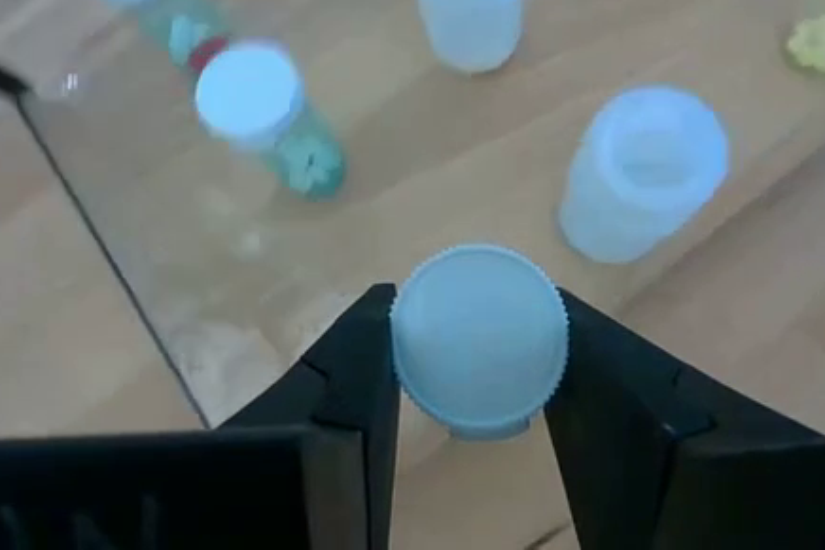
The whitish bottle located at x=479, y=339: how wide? My estimate is 2.6 cm.
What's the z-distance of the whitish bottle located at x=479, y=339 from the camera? Roughly 8.8 cm from the viewpoint.
